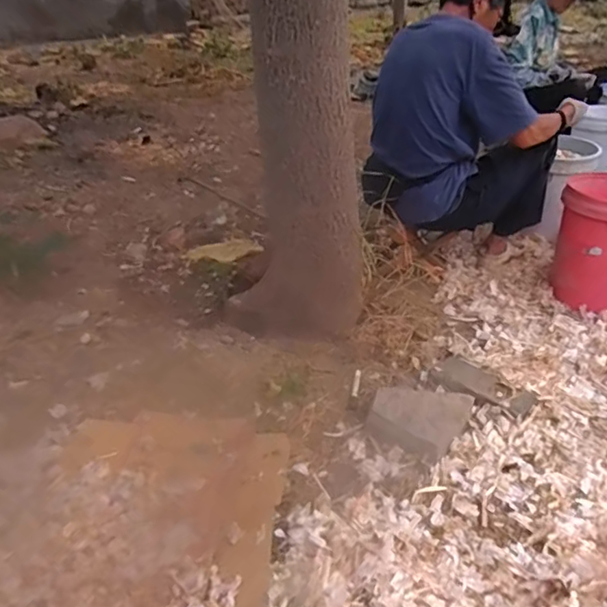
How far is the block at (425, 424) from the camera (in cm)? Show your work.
Edge pixels: (375, 394), (460, 433)
Actual size: about 23.1 cm
Size in the image = sqrt((460 - 375)^2 + (433 - 394)^2) = 94 px
Focal length: about 520 px
Distance from the camera = focal length * actual size / size in the image = 520 * 23.1 / 94 = 127.8 cm
